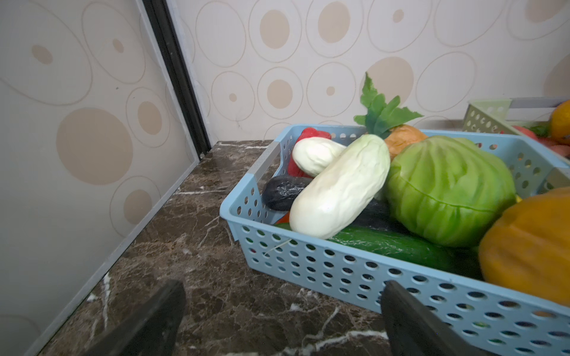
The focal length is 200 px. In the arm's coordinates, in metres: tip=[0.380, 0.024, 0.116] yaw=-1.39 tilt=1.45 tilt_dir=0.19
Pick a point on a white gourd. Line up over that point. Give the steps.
White gourd: at (339, 184)
Spot straight below the gripper: below the picture
Offset right in the picture ≈ 0.047 m
Offset up in the picture ≈ 0.082 m
Picture right, in the arm's axes = (cos(yaw), sin(yaw)) = (cos(-1.39), sin(-1.39)) = (0.180, -0.984)
Picture up, in the arm's axes = (-sin(yaw), cos(yaw)) = (0.984, 0.180)
Move = offset right * picture right + offset up * picture up = 0.047 * (0.180, -0.984) + 0.082 * (0.984, 0.180) = (0.089, -0.031) m
Target = tip + move = (0.380, 0.024) + (0.089, -0.031) = (0.469, -0.007) m
Length of the move = sqrt(0.089^2 + (-0.031)^2) = 0.094 m
Lined up already (within 0.02 m)? 0.094 >= 0.02, so no
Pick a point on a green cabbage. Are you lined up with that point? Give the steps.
Green cabbage: at (447, 190)
Spot straight below the gripper: below the picture
Offset right in the picture ≈ 0.126 m
Offset up in the picture ≈ 0.067 m
Picture right, in the arm's axes = (cos(yaw), sin(yaw)) = (cos(-1.39), sin(-1.39)) = (0.180, -0.984)
Picture up, in the arm's axes = (-sin(yaw), cos(yaw)) = (0.984, 0.180)
Move = offset right * picture right + offset up * picture up = 0.126 * (0.180, -0.984) + 0.067 * (0.984, 0.180) = (0.089, -0.112) m
Target = tip + move = (0.380, 0.024) + (0.089, -0.112) = (0.469, -0.088) m
Length of the move = sqrt(0.089^2 + (-0.112)^2) = 0.143 m
Lined up (within 0.02 m)? 0.143 >= 0.02, so no
